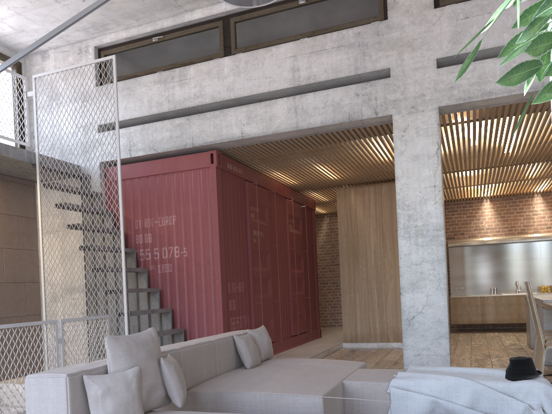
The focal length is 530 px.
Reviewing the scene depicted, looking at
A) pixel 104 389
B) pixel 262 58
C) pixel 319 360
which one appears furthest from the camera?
pixel 262 58

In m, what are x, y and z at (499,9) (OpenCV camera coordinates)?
(0.39, -0.34, 0.99)

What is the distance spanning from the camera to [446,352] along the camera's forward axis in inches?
234

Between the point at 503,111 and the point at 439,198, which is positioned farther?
the point at 503,111

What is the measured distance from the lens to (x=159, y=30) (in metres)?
7.94

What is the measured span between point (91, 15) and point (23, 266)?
3721mm

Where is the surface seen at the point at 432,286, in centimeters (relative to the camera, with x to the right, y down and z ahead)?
(183, 93, 610)

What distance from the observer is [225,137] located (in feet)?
24.0

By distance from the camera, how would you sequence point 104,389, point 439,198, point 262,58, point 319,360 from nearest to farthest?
point 104,389
point 319,360
point 439,198
point 262,58

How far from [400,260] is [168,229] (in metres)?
3.33

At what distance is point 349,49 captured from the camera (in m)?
6.84

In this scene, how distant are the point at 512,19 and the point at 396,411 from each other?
4570 mm

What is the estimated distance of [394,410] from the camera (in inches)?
158

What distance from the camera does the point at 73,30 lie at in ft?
26.5

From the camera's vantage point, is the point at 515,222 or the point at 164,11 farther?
the point at 515,222

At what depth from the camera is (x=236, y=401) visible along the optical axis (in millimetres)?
3876

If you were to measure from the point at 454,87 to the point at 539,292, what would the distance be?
805 centimetres

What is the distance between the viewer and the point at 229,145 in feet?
24.5

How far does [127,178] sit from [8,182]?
1.74 meters

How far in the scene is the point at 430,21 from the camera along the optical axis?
6540 mm

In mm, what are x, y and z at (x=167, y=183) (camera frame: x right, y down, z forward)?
(-1559, -324, 7689)

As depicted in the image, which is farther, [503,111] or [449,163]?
[449,163]

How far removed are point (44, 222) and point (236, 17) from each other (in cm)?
423
